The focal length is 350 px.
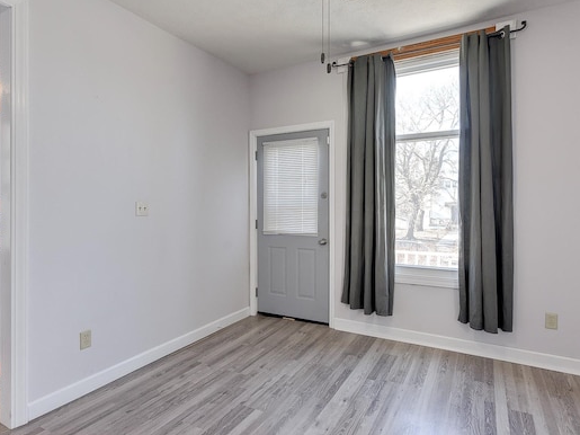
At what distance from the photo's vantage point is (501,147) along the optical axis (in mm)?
2734

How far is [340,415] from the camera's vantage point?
6.94 ft

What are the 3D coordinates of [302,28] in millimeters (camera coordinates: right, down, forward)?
(106, -1596, 2935)

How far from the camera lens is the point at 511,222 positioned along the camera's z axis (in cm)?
271

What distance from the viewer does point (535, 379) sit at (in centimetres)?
251

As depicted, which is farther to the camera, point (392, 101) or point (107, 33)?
point (392, 101)

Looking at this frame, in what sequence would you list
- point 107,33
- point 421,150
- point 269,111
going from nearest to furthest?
1. point 107,33
2. point 421,150
3. point 269,111

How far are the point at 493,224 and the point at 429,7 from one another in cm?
174

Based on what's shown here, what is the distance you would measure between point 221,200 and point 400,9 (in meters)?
2.32

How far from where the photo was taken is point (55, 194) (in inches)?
86.8

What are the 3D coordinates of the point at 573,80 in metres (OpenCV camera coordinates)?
(2.12, -1.02, 2.56)

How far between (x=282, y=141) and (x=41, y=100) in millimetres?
2242

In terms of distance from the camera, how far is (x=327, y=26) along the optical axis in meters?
2.89

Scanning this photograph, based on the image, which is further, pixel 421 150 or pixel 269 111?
pixel 269 111

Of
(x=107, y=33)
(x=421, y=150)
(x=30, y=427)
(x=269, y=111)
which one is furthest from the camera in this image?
(x=269, y=111)

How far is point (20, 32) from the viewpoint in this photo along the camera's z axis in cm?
202

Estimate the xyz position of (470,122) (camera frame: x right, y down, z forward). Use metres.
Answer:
(1.47, -0.78, 2.82)

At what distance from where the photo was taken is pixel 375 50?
3311mm

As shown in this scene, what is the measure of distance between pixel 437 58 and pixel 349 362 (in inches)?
107

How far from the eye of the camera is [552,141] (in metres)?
2.63

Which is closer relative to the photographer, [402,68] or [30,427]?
[30,427]

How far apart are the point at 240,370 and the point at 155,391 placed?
61 centimetres

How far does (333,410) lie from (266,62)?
325 centimetres
